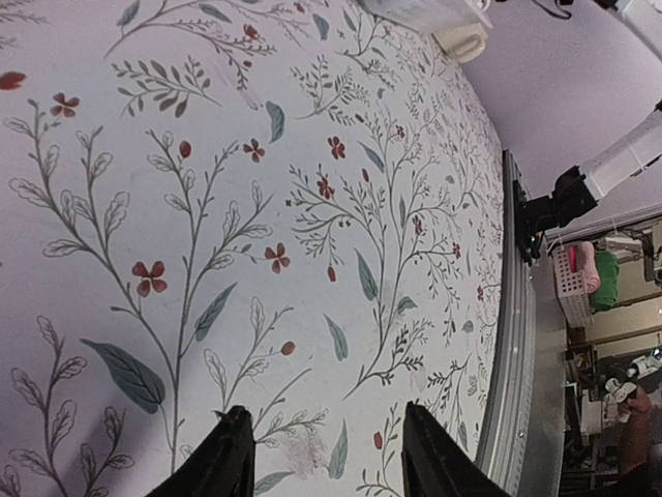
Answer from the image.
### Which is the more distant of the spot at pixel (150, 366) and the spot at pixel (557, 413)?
the spot at pixel (557, 413)

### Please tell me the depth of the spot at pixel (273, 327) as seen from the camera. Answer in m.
approx. 0.151 m

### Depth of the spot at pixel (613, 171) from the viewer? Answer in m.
approx. 0.442 m

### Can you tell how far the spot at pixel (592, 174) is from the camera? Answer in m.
approx. 0.466 m

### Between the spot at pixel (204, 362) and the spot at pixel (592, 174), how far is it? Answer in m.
approx. 0.616 m

